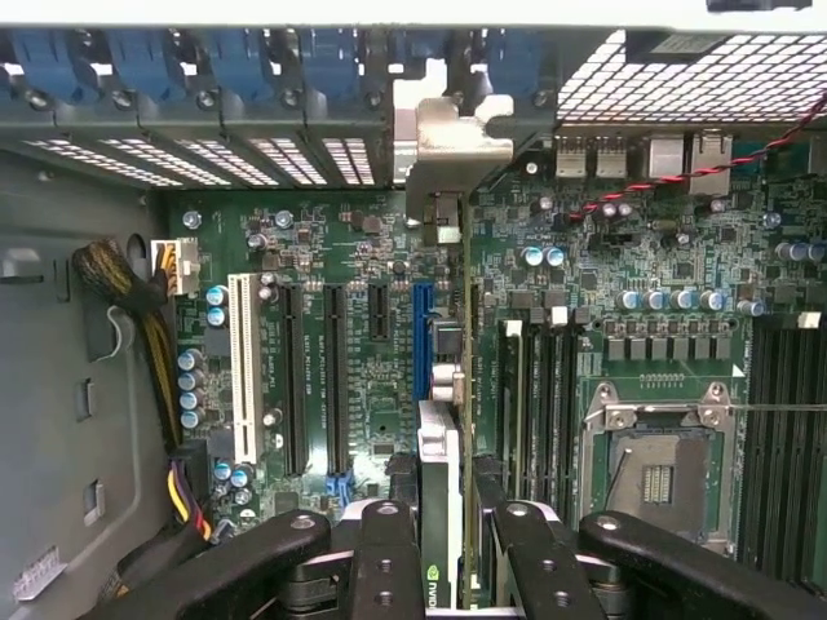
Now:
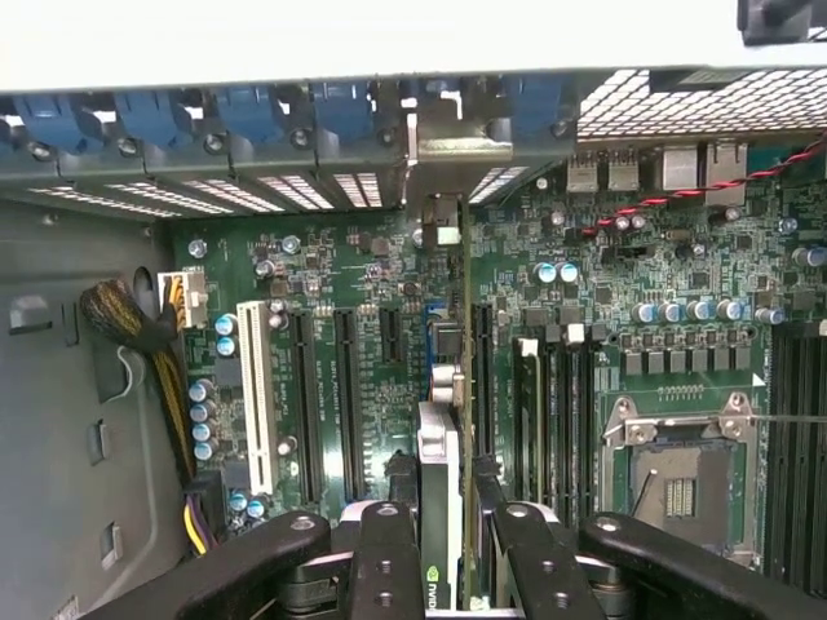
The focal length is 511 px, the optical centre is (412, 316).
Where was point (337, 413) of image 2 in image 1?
[323, 388]
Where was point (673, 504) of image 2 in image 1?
[651, 490]
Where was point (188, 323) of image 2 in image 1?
[179, 290]
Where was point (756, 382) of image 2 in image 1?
[736, 373]
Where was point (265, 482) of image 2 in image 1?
[249, 452]
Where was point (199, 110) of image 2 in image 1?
[193, 67]
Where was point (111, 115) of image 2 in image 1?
[107, 68]
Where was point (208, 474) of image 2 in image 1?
[194, 443]
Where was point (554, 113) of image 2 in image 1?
[535, 81]
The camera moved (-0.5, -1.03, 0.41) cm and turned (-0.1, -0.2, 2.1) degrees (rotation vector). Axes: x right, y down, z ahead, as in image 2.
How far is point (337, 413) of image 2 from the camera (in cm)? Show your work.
Match in image 1: (323, 388)
Lens distortion: small
Without the rotation = (323, 388) rotated by (0.1, 0.2, -2.1) degrees = (328, 390)
Disparity in y = 390 - 413 = -23 px
Pixels from centre = 390 - 316 = 74 px
Depth = (focal length * move down - pixels from centre * move ahead) / disparity = (511 * (-1.03) - 74 * 0.41) / (-23) = (-526.33 - 30.34) / (-23) = -556.67 / (-23) = 24.2 cm
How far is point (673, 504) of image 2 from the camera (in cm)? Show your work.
Match in image 1: (651, 490)
Lens distortion: small
Without the rotation = (651, 490) rotated by (0.1, 0.2, -2.1) degrees = (659, 480)
Disparity in y = 480 - 504 = -24 px
Pixels from centre = 480 - 316 = 164 px
Depth = (focal length * move down - pixels from centre * move ahead) / disparity = (511 * (-1.03) - 164 * 0.41) / (-24) = (-526.33 - 67.24) / (-24) = -593.57 / (-24) = 24.7 cm
